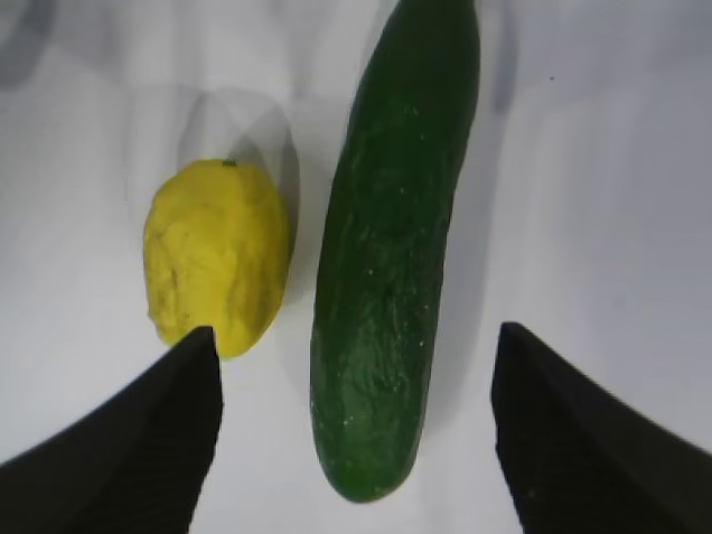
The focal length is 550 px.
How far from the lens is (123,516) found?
7.3cm

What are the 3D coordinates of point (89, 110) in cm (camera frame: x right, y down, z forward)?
(-9.8, -5.8, 20.2)

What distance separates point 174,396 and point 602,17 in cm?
16.8

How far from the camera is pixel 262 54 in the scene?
0.189 metres

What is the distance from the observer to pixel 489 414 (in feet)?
0.705

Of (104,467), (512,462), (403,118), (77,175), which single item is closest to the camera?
(104,467)

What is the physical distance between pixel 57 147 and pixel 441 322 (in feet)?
0.521

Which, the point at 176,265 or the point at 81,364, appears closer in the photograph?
the point at 176,265

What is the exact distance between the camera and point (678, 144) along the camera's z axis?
180mm

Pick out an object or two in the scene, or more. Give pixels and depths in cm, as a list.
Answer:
- cucumber (390,280): 16.2 cm
- lemon (216,256): 16.4 cm

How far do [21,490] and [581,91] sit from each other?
0.181 meters

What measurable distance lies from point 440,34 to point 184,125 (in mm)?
100

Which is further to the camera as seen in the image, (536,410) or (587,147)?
(587,147)

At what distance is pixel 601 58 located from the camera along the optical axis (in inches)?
6.91

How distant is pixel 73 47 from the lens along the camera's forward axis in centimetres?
19.6

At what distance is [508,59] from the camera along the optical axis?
7.05 inches

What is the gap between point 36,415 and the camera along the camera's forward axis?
24.2 cm

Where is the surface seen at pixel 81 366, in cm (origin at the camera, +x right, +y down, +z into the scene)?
(-11.4, 4.1, 23.3)
